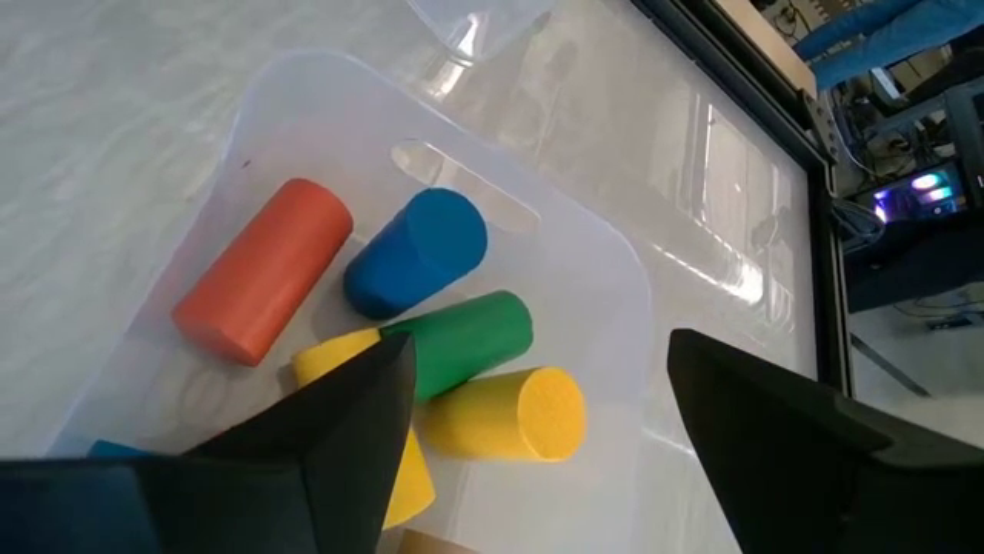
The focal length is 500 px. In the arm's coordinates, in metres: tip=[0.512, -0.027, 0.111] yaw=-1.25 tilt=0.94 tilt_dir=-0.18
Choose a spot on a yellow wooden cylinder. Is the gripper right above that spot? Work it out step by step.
Yellow wooden cylinder: pixel (505, 416)
Going straight down, the gripper lands at: (362, 424)
Offset right in the picture: about 0.025 m
Offset up in the picture: about -0.003 m
Picture right, in the arm's axes = (cos(yaw), sin(yaw)) = (cos(-1.25), sin(-1.25)) = (0.315, -0.949)
Picture up, in the arm's axes = (-sin(yaw), cos(yaw)) = (0.949, 0.315)
Move = offset right * picture right + offset up * picture up = 0.025 * (0.315, -0.949) + (-0.003) * (0.949, 0.315) = (0.005, -0.025) m
Target = tip + move = (0.512, -0.027) + (0.005, -0.025) = (0.517, -0.052) m
Length of the move = sqrt(0.005^2 + (-0.025)^2) = 0.025 m
Lined up (within 0.02 m)? 0.025 >= 0.02, so no
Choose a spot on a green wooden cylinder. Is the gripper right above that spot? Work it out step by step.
Green wooden cylinder: pixel (468, 342)
Going straight down, the gripper lands at: (362, 424)
Offset right in the picture: about 0.025 m
Offset up in the picture: about 0.028 m
Picture right, in the arm's axes = (cos(yaw), sin(yaw)) = (cos(-1.25), sin(-1.25)) = (0.315, -0.949)
Picture up, in the arm's axes = (-sin(yaw), cos(yaw)) = (0.949, 0.315)
Move = offset right * picture right + offset up * picture up = 0.025 * (0.315, -0.949) + 0.028 * (0.949, 0.315) = (0.034, -0.015) m
Target = tip + move = (0.512, -0.027) + (0.034, -0.015) = (0.546, -0.042) m
Length of the move = sqrt(0.034^2 + (-0.015)^2) = 0.037 m
Lined up (within 0.02 m)? 0.037 >= 0.02, so no
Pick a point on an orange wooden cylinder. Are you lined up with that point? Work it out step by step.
Orange wooden cylinder: pixel (263, 270)
Going straight down, the gripper lands at: (362, 424)
Offset right in the picture: about -0.049 m
Offset up in the picture: about 0.037 m
Picture right, in the arm's axes = (cos(yaw), sin(yaw)) = (cos(-1.25), sin(-1.25)) = (0.315, -0.949)
Picture up, in the arm's axes = (-sin(yaw), cos(yaw)) = (0.949, 0.315)
Move = offset right * picture right + offset up * picture up = -0.049 * (0.315, -0.949) + 0.037 * (0.949, 0.315) = (0.020, 0.058) m
Target = tip + move = (0.512, -0.027) + (0.020, 0.058) = (0.532, 0.031) m
Length of the move = sqrt(0.020^2 + 0.058^2) = 0.061 m
Lined up (within 0.02 m)? 0.061 >= 0.02, so no
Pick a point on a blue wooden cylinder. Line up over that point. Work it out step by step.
Blue wooden cylinder: pixel (415, 253)
Going straight down, the gripper lands at: (362, 424)
Offset right in the picture: about -0.012 m (measured in the arm's xy plane; from this camera angle, the point appears right of the landing spot)
Offset up in the picture: about 0.041 m
Picture right, in the arm's axes = (cos(yaw), sin(yaw)) = (cos(-1.25), sin(-1.25)) = (0.315, -0.949)
Picture up, in the arm's axes = (-sin(yaw), cos(yaw)) = (0.949, 0.315)
Move = offset right * picture right + offset up * picture up = -0.012 * (0.315, -0.949) + 0.041 * (0.949, 0.315) = (0.035, 0.024) m
Target = tip + move = (0.512, -0.027) + (0.035, 0.024) = (0.547, -0.003) m
Length of the move = sqrt(0.035^2 + 0.024^2) = 0.042 m
Already lined up (within 0.02 m)? 0.042 >= 0.02, so no
